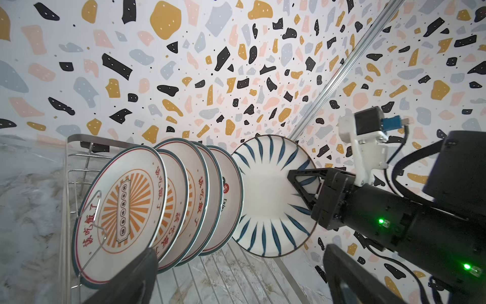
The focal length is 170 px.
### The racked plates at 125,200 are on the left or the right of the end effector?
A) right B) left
B

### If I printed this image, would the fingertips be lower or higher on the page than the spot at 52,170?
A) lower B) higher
A

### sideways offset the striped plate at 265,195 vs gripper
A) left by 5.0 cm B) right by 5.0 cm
B

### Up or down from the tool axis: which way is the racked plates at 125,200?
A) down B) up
A

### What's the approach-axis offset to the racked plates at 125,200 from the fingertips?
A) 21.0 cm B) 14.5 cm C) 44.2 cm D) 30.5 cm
B

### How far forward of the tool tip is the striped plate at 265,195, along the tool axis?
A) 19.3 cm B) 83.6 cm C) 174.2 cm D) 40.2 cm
A

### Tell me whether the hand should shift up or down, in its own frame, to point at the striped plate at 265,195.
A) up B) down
B

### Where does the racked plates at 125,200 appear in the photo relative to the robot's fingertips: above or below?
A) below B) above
B

